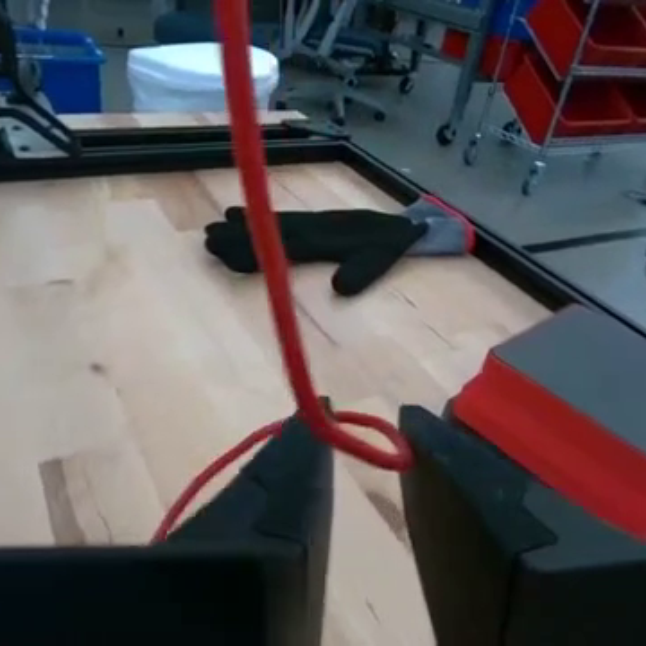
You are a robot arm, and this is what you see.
Along the approach direction, how far is the black glove at (359, 239) past the fingertips?
360mm forward.
Is the black glove at (359, 239) within 30mm of the gripper's line of approach?
no
